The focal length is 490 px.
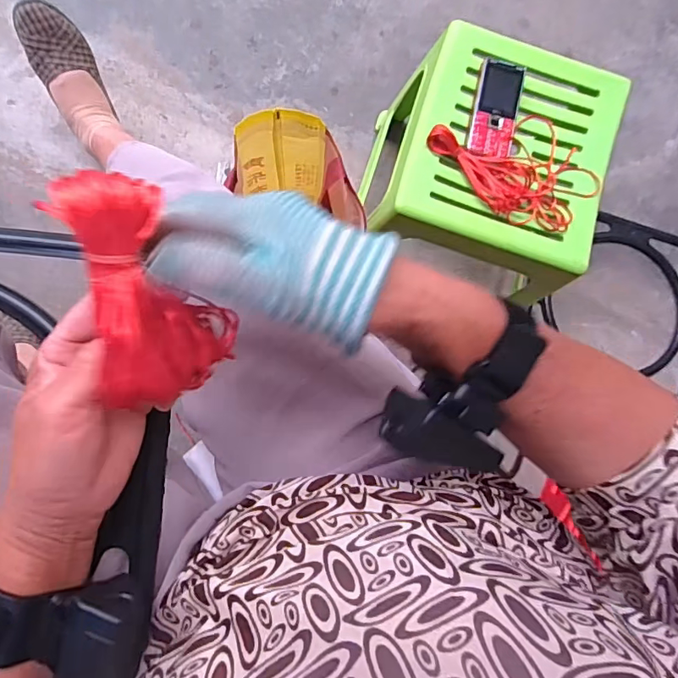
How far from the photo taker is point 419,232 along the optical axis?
2.006ft

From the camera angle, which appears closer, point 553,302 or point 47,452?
point 47,452

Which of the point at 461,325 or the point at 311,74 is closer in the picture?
the point at 461,325

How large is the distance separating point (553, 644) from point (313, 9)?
0.994m

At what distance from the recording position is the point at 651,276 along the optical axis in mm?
917

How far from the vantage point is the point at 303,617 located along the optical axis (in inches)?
9.10

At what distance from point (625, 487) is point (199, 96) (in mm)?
862

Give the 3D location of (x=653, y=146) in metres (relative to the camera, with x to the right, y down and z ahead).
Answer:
(0.561, -0.353, 0.947)

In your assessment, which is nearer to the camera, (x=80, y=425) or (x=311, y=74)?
(x=80, y=425)

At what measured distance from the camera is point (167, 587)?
0.304 meters

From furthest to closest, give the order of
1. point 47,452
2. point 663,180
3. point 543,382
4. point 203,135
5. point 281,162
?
point 663,180, point 203,135, point 281,162, point 543,382, point 47,452

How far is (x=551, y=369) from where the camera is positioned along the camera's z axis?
0.267 meters

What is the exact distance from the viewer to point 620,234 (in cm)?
92.0

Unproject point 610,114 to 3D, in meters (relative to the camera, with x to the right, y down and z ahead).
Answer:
(0.333, -0.283, 0.645)

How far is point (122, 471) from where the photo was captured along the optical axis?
0.895ft

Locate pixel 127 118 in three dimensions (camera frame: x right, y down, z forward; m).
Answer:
(-0.381, -0.395, 0.813)

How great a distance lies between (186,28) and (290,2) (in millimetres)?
197

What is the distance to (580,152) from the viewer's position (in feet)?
2.100

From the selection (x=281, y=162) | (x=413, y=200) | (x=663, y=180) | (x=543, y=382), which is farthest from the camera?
(x=663, y=180)

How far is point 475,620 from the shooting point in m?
0.211

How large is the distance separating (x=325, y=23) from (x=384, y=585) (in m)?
0.946

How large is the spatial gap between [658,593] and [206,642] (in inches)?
9.38

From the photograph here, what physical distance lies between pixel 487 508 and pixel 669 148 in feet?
2.962
